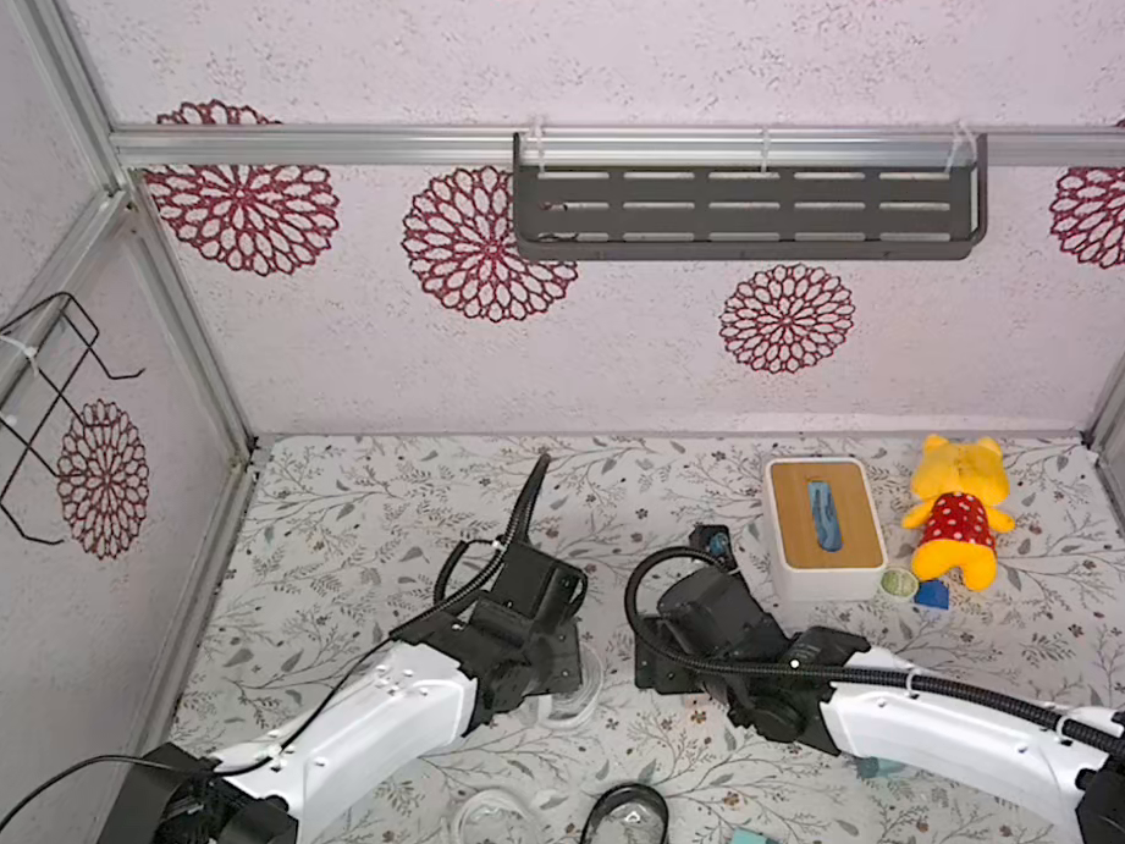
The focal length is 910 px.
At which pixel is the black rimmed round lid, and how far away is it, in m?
(624, 833), 0.893 m
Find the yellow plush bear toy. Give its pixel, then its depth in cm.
(958, 518), 106.3 cm
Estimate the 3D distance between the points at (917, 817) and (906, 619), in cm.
23.9
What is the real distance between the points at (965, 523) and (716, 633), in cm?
50.7
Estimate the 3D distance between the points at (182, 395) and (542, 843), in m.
0.739
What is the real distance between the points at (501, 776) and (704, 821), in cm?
21.1
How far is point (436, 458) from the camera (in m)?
1.225
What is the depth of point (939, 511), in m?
1.080
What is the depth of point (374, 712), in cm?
55.0
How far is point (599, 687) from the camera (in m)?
1.000
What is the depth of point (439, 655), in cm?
62.2
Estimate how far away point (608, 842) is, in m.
0.890
